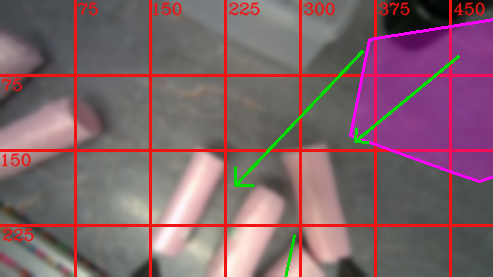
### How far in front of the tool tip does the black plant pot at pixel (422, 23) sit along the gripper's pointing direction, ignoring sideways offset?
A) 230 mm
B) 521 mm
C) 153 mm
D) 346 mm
A

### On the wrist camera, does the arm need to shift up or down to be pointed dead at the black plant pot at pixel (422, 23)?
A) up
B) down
A

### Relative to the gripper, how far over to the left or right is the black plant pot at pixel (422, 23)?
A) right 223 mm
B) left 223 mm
A

